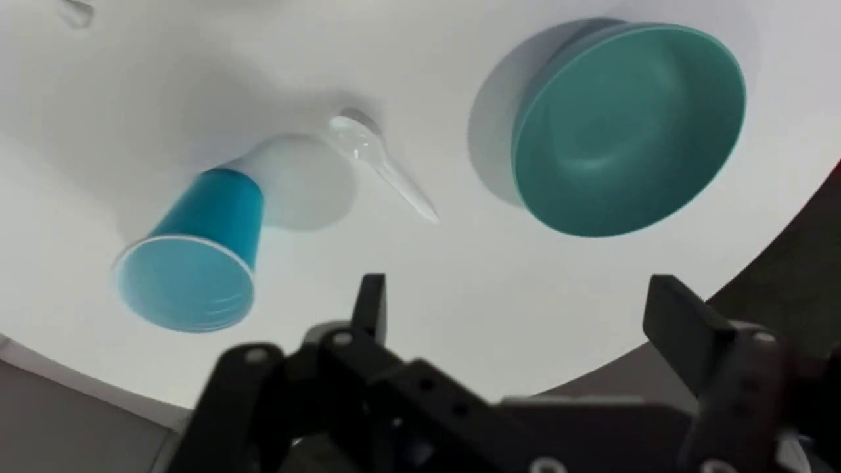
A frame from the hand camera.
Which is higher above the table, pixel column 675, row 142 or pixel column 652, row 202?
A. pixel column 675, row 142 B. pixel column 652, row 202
B. pixel column 652, row 202
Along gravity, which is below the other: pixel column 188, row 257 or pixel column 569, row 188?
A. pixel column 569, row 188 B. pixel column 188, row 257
A. pixel column 569, row 188
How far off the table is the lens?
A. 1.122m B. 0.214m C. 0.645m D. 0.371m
D. 0.371m
